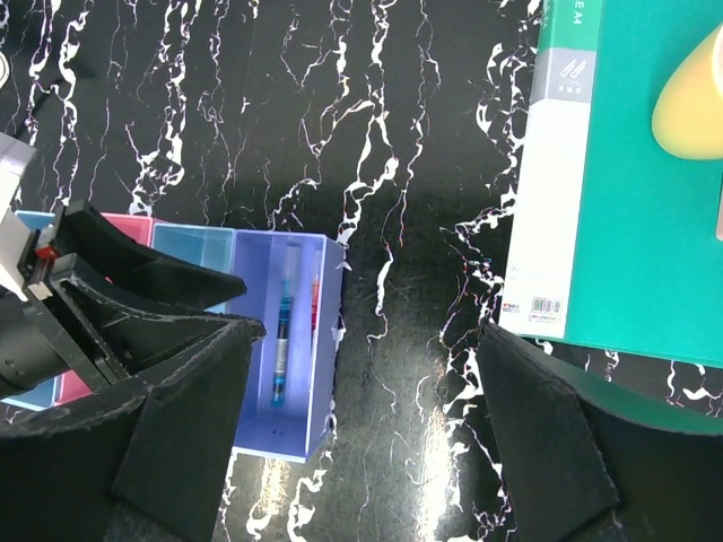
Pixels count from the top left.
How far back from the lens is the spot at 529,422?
10.2cm.

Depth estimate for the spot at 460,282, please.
37.5cm.

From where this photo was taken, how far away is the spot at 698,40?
33.6cm.

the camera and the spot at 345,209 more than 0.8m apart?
Nope.

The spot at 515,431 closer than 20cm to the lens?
Yep.

